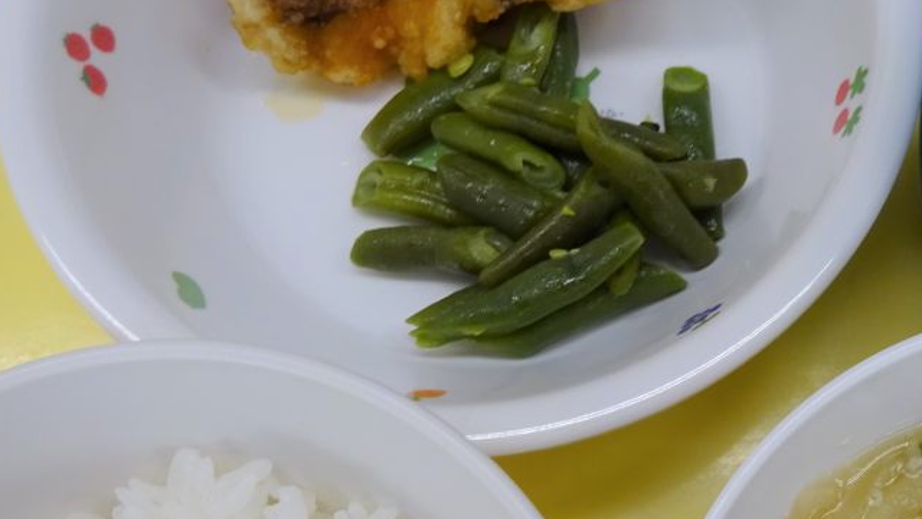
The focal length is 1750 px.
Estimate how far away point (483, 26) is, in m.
0.322
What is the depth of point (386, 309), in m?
0.310
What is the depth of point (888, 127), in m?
0.276
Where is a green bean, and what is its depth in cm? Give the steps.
Pixel: (558, 120)
Edge pixels: (463, 97), (685, 152)
Span in the image = sqrt((685 - 463)^2 + (152 - 97)^2) = 229 px
Physical span ≈ 4.0 cm
Depth = focal length * physical span / span in the image = 1750 * 4.0 / 229 = 30.6 cm
